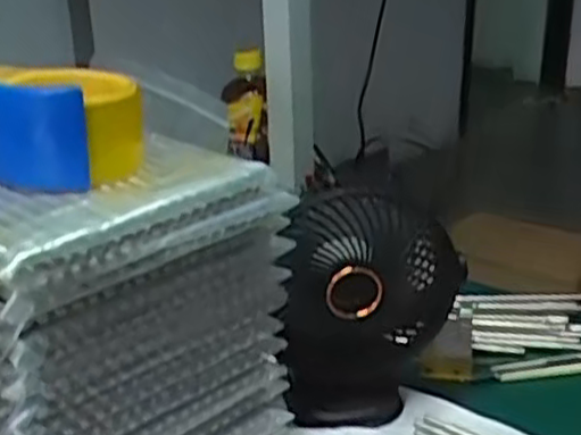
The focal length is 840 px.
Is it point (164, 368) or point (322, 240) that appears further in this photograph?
point (322, 240)

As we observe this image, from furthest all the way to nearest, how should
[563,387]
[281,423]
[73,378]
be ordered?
[563,387]
[281,423]
[73,378]

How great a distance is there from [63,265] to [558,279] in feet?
4.85

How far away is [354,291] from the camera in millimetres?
586

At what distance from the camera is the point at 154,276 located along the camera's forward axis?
1.597ft

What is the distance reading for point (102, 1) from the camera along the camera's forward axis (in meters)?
1.17

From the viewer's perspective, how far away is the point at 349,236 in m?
0.60

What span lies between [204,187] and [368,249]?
0.565ft

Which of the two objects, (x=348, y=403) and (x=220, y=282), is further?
(x=348, y=403)

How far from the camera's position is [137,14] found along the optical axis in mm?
1122

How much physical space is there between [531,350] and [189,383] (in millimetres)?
327

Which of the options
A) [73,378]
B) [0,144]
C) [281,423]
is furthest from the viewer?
[281,423]

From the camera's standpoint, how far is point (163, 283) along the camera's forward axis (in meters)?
0.49

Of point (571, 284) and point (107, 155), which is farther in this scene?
point (571, 284)

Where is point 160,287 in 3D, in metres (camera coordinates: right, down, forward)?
(-0.075, 0.041, 0.487)

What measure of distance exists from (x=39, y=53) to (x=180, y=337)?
2.052 feet

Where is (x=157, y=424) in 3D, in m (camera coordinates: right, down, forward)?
(-0.081, 0.125, 0.507)

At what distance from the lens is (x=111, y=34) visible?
1205 mm

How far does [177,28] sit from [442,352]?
0.57 metres

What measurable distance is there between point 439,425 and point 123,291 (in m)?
0.28

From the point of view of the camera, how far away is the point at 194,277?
19.73 inches

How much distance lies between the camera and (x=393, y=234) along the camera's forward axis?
62.1 cm

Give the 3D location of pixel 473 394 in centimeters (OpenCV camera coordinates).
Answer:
(14.3, 13.9, 66.5)
